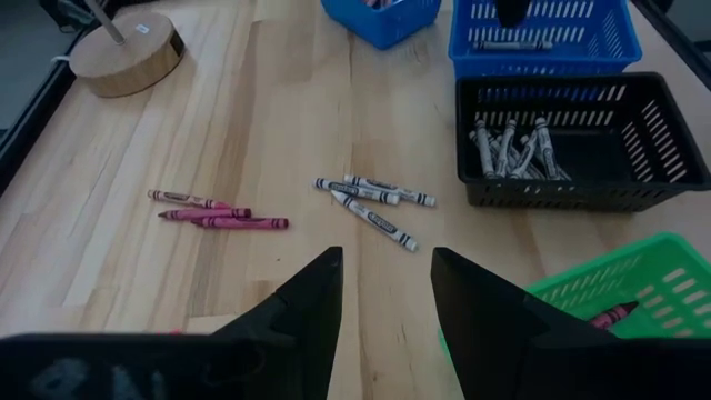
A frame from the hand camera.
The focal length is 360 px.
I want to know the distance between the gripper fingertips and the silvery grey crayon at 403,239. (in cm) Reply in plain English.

Estimated at 17.5 cm.

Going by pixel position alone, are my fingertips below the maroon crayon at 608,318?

No.

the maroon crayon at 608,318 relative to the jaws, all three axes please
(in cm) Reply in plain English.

I'd say 15.0 cm to the right, 9.2 cm down and 9.4 cm forward.

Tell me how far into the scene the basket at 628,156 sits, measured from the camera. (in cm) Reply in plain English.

29.3 cm from the camera.

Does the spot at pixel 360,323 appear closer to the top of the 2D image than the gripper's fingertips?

No.

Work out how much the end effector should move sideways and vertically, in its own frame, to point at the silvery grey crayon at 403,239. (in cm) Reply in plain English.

The alignment correction needed for the silvery grey crayon at 403,239 in the gripper frame is 2.5 cm to the right and 6.8 cm down.

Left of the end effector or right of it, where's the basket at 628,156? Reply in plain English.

It's right for the basket at 628,156.

